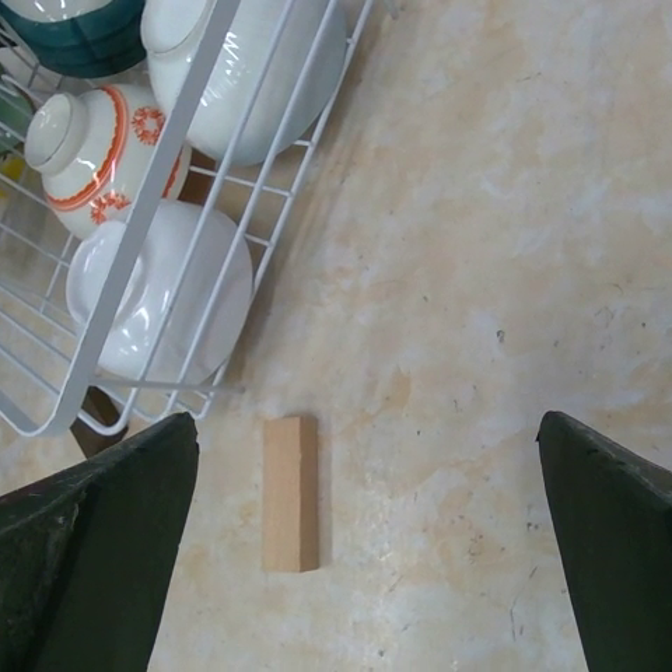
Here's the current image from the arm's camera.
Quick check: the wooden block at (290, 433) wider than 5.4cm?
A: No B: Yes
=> A
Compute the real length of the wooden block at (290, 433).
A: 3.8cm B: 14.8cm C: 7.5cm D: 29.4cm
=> C
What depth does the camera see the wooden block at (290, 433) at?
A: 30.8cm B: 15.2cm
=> A
